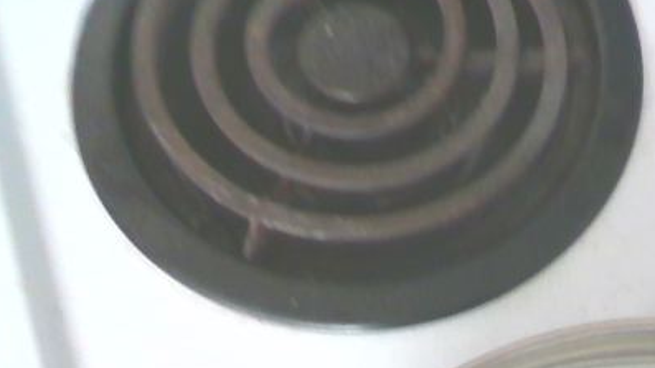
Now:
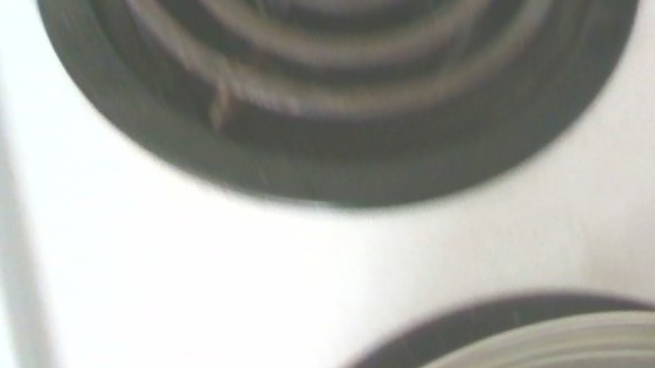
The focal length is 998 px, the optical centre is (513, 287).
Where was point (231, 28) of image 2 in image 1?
[258, 163]
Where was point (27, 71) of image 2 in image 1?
[71, 216]
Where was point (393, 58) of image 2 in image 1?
[410, 180]
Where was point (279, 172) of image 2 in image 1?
[308, 295]
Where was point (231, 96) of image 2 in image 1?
[260, 226]
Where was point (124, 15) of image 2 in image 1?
[158, 157]
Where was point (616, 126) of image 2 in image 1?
[626, 228]
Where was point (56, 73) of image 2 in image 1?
[98, 215]
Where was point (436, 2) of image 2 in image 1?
[448, 123]
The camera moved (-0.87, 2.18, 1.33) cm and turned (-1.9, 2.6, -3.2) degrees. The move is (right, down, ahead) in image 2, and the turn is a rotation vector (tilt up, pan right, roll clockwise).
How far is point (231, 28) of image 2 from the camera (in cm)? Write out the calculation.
In image 1: (258, 163)
Lens distortion: small
Without the rotation = (258, 163) rotated by (1.9, -2.6, 3.2) degrees = (216, 112)
Parallax in y = 112 − 28 = 84 px
Pixels from centre = 112 − 287 = -175 px
Depth = (focal length × move down − pixels from centre × move ahead) ÷ parallax = (998 × 2.18 − (-175) × 1.33) ÷ 84 = (2175.64 − (-232.75)) ÷ 84 = 2408.39 ÷ 84 = 28.7 cm
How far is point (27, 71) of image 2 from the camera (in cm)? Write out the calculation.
In image 1: (71, 216)
Lens distortion: small
Without the rotation = (71, 216) rotated by (1.9, -2.6, 3.2) degrees = (20, 154)
Parallax in y = 154 − 71 = 83 px
Pixels from centre = 154 − 287 = -133 px
Depth = (focal length × move down − pixels from centre × move ahead) ÷ parallax = (998 × 2.18 − (-133) × 1.33) ÷ 83 = (2175.64 − (-176.89)) ÷ 83 = 2352.53 ÷ 83 = 28.3 cm
